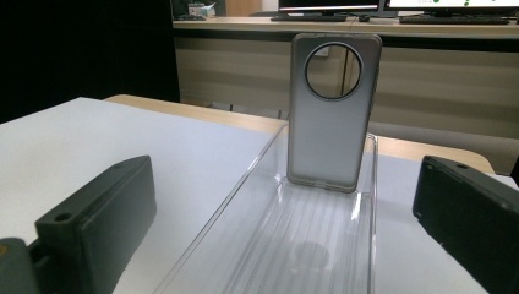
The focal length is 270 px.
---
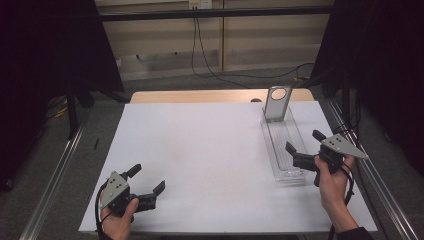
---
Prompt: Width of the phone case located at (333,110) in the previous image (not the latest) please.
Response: 8.0 centimeters

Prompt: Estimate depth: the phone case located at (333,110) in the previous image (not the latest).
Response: 26.6 centimeters

